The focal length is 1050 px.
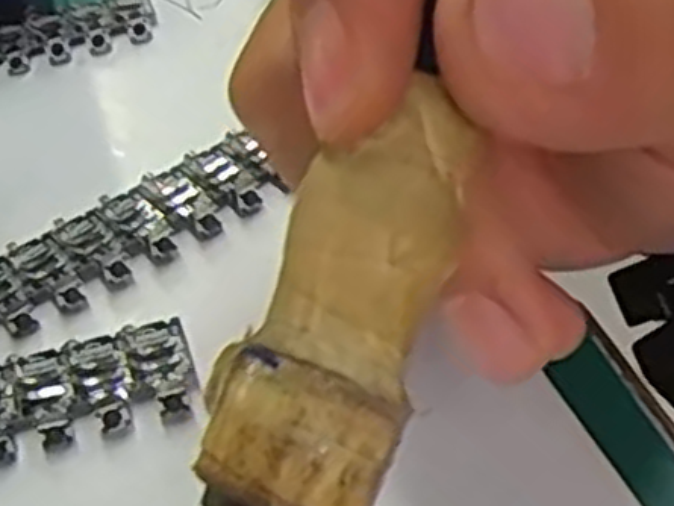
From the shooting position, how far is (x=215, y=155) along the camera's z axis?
237 mm

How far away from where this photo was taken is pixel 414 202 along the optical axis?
118 mm

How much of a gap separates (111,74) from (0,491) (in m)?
0.127

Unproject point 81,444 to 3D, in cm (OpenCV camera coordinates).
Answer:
(-4.6, 3.5, 18.6)

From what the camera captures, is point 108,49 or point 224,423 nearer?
point 224,423

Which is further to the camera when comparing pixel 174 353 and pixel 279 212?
pixel 279 212

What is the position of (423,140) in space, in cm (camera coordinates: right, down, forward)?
(1.0, -1.3, 12.0)

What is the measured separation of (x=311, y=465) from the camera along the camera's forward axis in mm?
113

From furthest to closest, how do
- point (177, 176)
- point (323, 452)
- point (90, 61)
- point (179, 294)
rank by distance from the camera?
point (90, 61) > point (177, 176) > point (179, 294) > point (323, 452)

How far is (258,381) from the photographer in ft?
0.380

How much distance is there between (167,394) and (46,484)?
26 mm

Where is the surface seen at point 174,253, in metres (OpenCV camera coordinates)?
(-0.034, 0.000, 0.219)

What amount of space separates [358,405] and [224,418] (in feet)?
0.050

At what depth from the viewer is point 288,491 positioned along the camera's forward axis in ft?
0.368

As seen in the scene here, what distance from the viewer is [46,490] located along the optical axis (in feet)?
0.591

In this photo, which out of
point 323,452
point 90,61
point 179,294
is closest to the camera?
point 323,452

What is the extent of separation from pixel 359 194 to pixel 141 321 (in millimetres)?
99

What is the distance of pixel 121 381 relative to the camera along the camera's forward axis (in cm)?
19.2

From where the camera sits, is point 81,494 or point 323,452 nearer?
point 323,452

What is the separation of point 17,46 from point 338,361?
0.618 ft

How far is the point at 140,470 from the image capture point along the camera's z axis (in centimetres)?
18.3

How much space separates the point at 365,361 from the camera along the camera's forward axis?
0.117 metres
